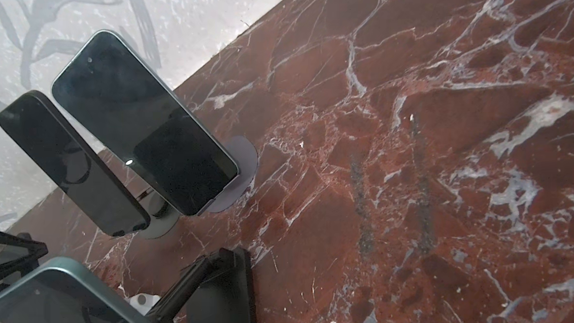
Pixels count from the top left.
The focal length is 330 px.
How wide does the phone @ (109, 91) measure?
About 7.0 cm
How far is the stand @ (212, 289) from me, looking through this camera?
About 29.3 cm
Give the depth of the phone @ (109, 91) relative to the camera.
About 25.8 cm
